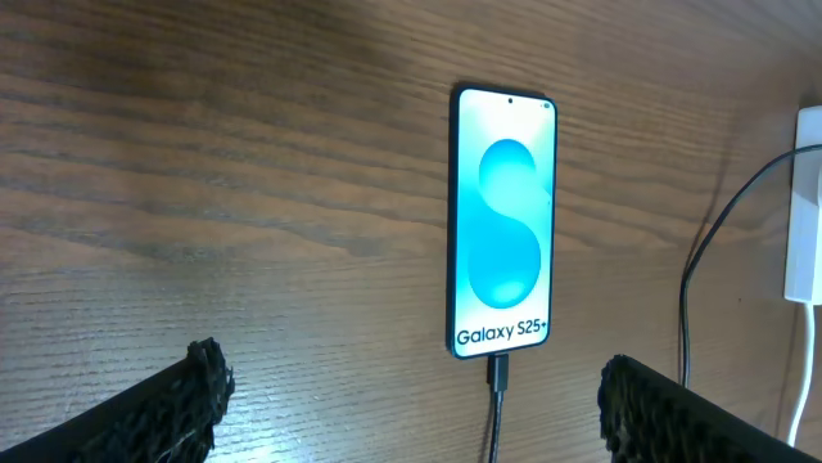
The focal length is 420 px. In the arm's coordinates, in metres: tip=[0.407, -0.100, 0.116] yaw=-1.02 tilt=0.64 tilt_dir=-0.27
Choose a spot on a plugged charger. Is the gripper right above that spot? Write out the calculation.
Plugged charger: at (500, 377)
Spot straight below the gripper: (289, 291)
Gap right in the picture ≈ 0.128 m
Gap up in the picture ≈ -0.062 m
Picture right, in the arm's axes = (cos(yaw), sin(yaw)) = (cos(-1.02), sin(-1.02)) = (0.523, -0.852)
Picture up, in the arm's axes = (-sin(yaw), cos(yaw)) = (0.852, 0.523)
Move = gap right × picture right + gap up × picture up = 0.128 × (0.523, -0.852) + (-0.062) × (0.852, 0.523) = (0.014, -0.141) m
Goal = tip + move = (0.407, -0.100) + (0.014, -0.141) = (0.421, -0.241) m
Distance to move = √(0.014² + (-0.141)²) = 0.142 m
Lined up (within 0.02 m)? 0.142 ≥ 0.02, so no
